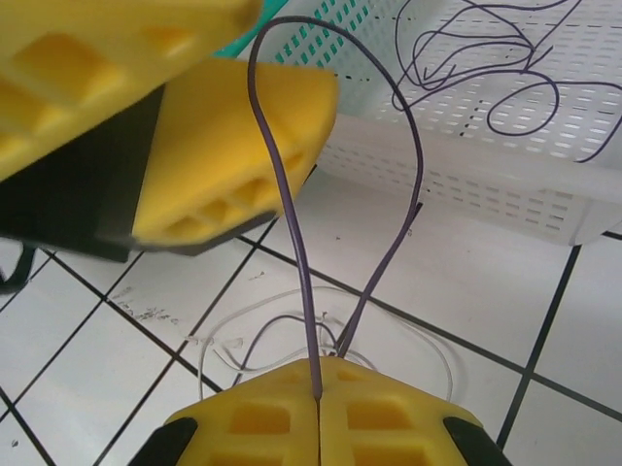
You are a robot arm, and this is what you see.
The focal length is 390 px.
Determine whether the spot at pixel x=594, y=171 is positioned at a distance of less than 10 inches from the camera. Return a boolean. True
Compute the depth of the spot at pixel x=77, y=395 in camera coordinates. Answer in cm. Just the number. 27.9
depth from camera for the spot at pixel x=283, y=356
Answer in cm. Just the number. 24.8
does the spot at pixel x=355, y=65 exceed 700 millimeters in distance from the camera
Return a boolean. False
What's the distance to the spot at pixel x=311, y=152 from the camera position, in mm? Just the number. 87
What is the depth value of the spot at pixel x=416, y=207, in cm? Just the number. 27.7
